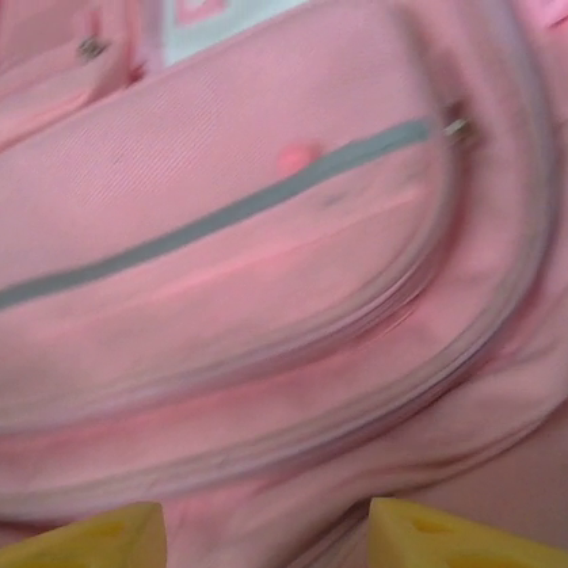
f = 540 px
Q: Side offset from my fingertips to the pink fabric at 228,271 in meters? Answer in JSON. Use signs: + is left.
A: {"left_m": 0.01}
Q: How far forward of the tool tip is the pink fabric at 228,271, along the tool axis in meters? Answer in JSON.
A: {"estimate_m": 0.09}
